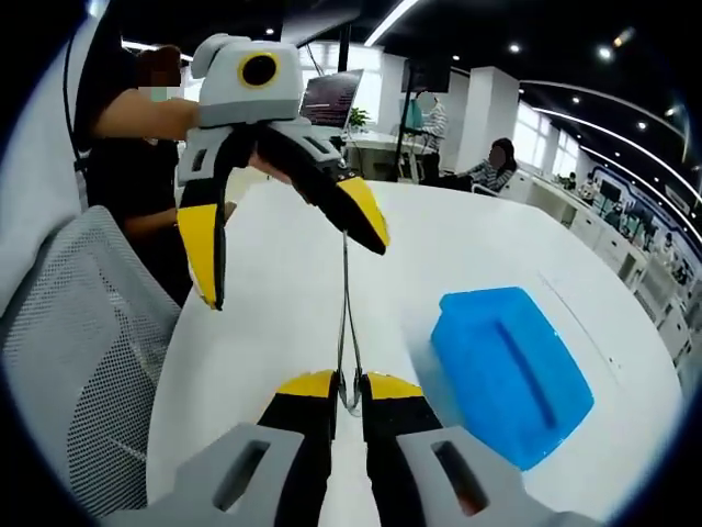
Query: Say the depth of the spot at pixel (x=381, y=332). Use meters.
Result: 0.222
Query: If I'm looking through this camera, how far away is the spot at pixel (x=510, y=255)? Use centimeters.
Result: 38.3
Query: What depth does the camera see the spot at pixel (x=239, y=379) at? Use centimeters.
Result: 16.3
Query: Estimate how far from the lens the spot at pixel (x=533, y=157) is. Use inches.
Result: 141.4
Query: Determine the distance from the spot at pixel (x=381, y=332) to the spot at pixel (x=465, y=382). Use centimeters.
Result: 9.7
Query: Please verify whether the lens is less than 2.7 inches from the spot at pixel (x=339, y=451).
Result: No.
